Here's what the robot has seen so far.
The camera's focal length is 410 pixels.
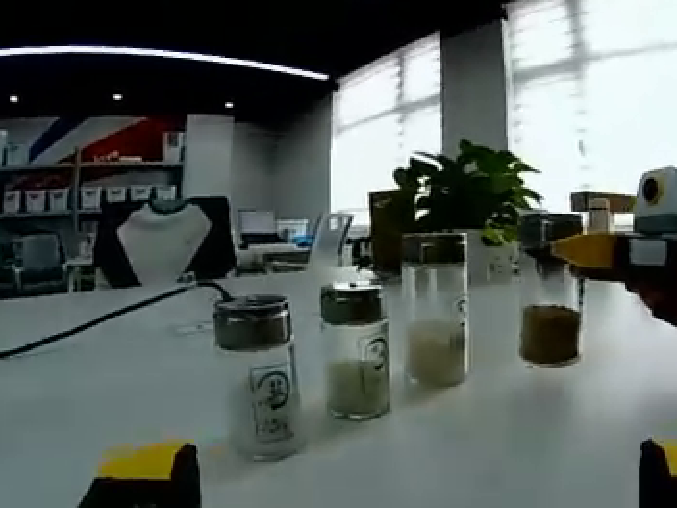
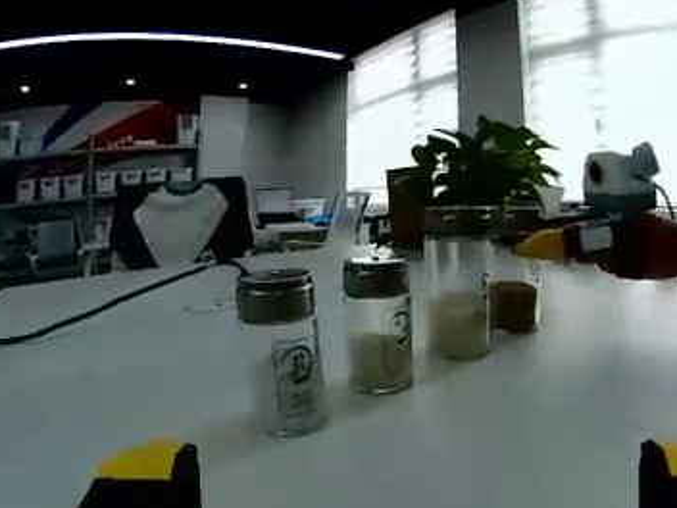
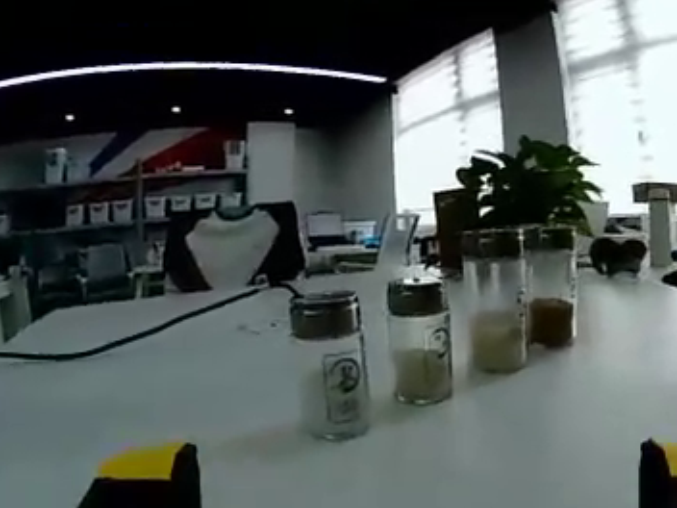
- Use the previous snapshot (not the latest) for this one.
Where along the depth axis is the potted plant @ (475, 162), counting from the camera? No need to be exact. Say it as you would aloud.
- Ninety-six centimetres
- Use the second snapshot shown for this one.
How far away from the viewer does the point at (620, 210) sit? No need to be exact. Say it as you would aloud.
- Thirty-three centimetres
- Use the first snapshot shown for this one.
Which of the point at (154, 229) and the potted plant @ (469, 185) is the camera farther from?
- The point at (154, 229)
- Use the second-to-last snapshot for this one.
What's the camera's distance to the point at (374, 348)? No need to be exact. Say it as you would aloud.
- Twenty-five centimetres
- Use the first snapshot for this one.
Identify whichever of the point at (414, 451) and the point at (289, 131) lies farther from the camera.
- The point at (289, 131)
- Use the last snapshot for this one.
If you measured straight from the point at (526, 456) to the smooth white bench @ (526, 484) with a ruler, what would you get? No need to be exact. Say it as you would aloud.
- Three centimetres
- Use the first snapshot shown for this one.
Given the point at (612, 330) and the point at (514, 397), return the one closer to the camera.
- The point at (514, 397)
